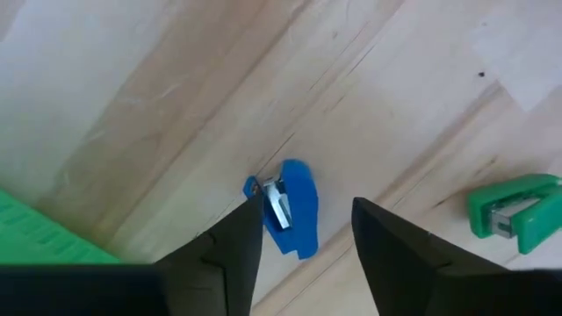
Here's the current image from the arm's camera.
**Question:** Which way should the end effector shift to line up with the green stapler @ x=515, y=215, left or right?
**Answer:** From what I can see, right.

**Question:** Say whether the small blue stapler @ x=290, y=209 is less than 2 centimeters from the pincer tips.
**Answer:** Yes

